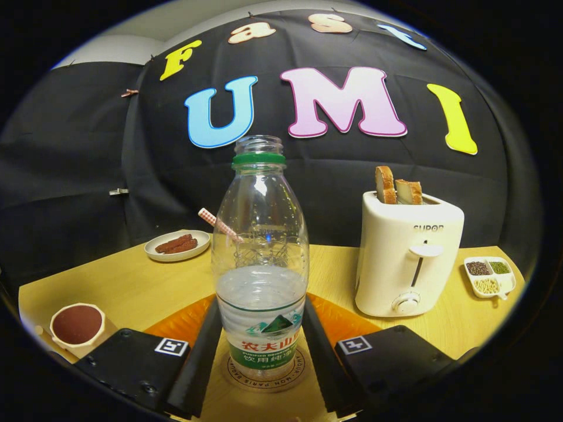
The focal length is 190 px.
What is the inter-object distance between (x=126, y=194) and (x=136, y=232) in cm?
24.6

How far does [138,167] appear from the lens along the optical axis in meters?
0.79

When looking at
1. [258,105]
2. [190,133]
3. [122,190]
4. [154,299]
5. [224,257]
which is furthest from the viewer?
[122,190]

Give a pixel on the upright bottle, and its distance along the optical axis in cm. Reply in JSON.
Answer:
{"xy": [261, 264], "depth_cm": 9.5}

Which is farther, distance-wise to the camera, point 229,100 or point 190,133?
point 190,133

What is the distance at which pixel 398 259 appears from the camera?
155 millimetres

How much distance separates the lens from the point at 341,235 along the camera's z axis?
52.9cm

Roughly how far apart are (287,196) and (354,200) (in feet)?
1.44

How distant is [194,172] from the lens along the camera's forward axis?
26.64 inches

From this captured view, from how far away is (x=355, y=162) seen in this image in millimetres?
477

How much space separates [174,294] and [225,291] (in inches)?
10.32

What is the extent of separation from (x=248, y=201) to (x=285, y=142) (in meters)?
0.49

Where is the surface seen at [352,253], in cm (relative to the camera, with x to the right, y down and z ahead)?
(14.5, 9.6, 36.3)

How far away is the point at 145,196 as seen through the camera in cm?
80.4

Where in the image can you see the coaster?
(267, 378)

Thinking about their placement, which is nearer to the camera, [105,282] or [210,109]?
[105,282]

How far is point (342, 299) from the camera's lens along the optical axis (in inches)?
8.93

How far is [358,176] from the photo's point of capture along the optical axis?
1.582 ft

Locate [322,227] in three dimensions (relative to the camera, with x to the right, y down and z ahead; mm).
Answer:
(120, 54, 546)
